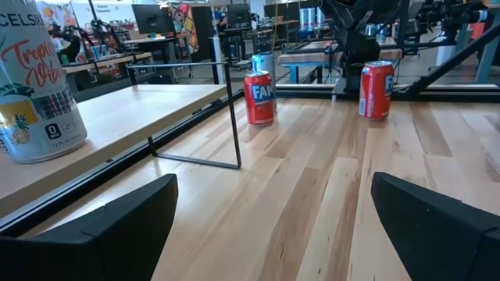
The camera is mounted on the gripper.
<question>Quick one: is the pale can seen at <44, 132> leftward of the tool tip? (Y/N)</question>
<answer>Y</answer>
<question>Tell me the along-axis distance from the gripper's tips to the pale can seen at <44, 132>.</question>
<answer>3.1 in from the fingertips.</answer>
